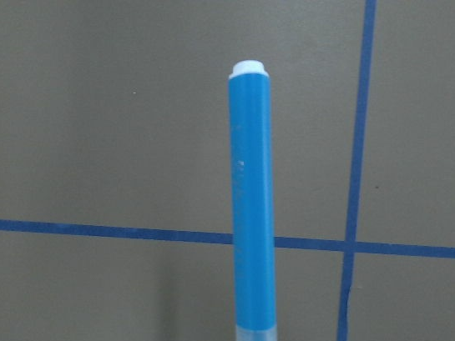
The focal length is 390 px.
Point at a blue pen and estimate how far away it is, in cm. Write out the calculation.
Pixel: (249, 79)
Opposite edges: (234, 230), (273, 229)
Size in pixels = sqrt((273 - 234)^2 + (230 - 229)^2) = 39 px
Physical size: about 1.4 cm
Depth = focal length * physical size / size in pixels = 390 * 1.4 / 39 = 14.0 cm
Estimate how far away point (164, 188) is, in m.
0.368
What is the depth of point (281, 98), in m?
0.370
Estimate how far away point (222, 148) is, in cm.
36.9
